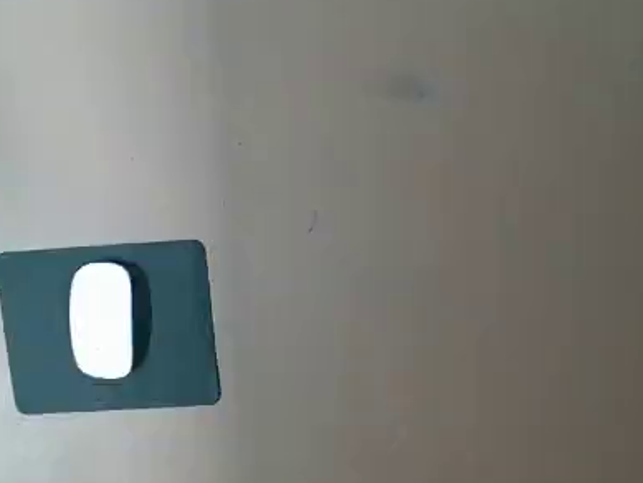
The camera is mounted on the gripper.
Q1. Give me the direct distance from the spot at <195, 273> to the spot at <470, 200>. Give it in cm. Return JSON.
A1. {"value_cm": 26.9}

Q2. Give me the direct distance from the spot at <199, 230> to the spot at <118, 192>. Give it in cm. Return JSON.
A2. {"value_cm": 8.4}

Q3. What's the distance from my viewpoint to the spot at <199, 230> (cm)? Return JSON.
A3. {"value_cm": 61.5}

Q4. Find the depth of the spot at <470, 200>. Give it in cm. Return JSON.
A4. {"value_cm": 59.8}

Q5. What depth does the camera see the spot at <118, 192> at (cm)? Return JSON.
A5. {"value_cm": 61.6}

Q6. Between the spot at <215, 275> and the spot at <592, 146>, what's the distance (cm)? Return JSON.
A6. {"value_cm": 37.0}

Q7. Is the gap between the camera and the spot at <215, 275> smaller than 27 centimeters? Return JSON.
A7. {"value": false}

